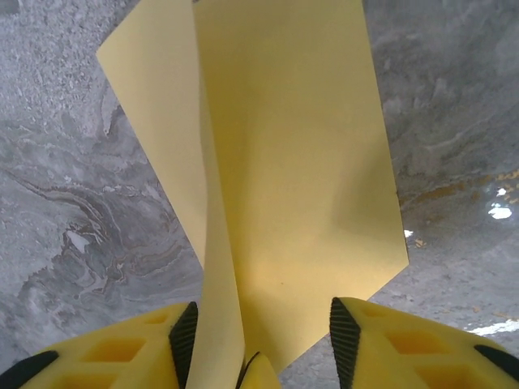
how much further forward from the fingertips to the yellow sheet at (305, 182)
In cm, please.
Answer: The gripper's remaining advance to be level with the yellow sheet at (305, 182) is 3.0 centimeters.
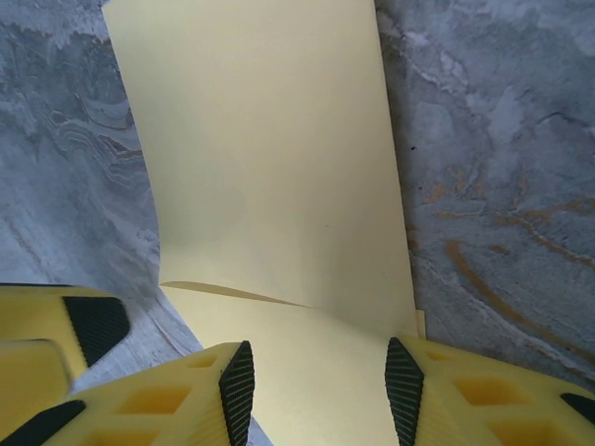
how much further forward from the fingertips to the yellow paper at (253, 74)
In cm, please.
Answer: The gripper's remaining advance to be level with the yellow paper at (253, 74) is 4.3 centimeters.
